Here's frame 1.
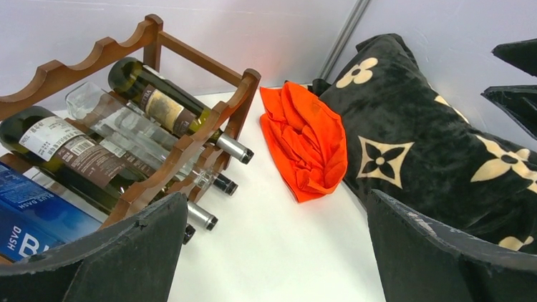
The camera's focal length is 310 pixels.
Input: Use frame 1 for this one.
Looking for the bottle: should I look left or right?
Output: Left.
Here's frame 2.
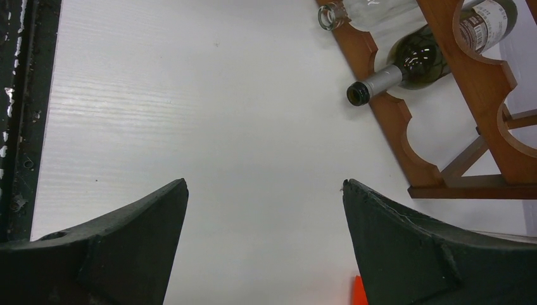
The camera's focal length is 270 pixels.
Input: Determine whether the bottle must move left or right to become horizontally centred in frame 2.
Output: Left.
